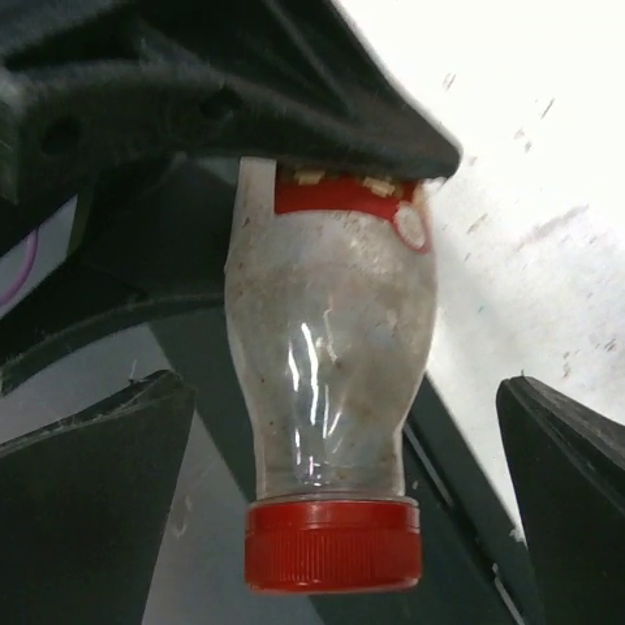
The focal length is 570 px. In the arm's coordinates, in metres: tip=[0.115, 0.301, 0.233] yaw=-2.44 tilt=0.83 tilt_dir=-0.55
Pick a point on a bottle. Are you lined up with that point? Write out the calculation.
Bottle: pixel (328, 283)
Where the gripper would land, going straight down: (342, 380)
Gap right in the image ≈ 0.001 m
Gap up in the image ≈ 0.027 m
Image right, in the arm's axes = (cos(yaw), sin(yaw)) = (cos(-2.44), sin(-2.44)) = (-0.764, -0.645)
Image up, in the arm's axes = (-sin(yaw), cos(yaw)) = (0.645, -0.764)
Move = gap right × image right + gap up × image up = 0.001 × (-0.764, -0.645) + 0.027 × (0.645, -0.764) = (0.017, -0.021) m
Goal = tip + move = (0.115, 0.301) + (0.017, -0.021) = (0.132, 0.280) m
Length of the move = √(0.017² + (-0.021)²) = 0.027 m
Lined up (within 0.02 m)? 0.027 ≥ 0.02, so no
